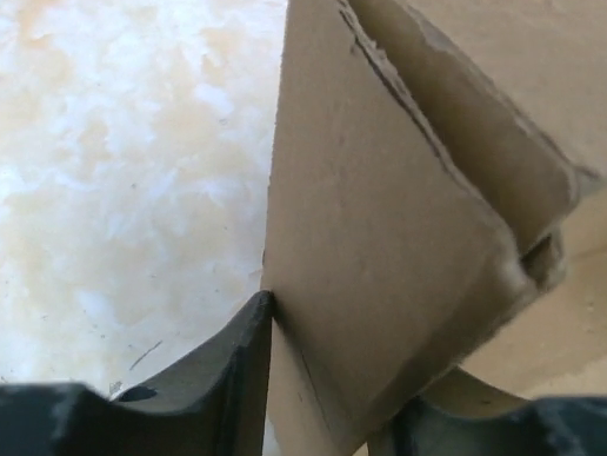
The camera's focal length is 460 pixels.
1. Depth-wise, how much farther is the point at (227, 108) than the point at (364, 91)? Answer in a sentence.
The distance from the camera to the point at (227, 108) minus the distance to the point at (364, 91) comes out to 0.201 metres.
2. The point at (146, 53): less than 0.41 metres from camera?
Yes
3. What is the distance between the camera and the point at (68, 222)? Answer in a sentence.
In this image, the depth of the point at (68, 222) is roughly 0.239 metres.
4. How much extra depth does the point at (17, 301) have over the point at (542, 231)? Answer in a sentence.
The additional distance from the camera to the point at (17, 301), beyond the point at (542, 231), is 0.173 metres.
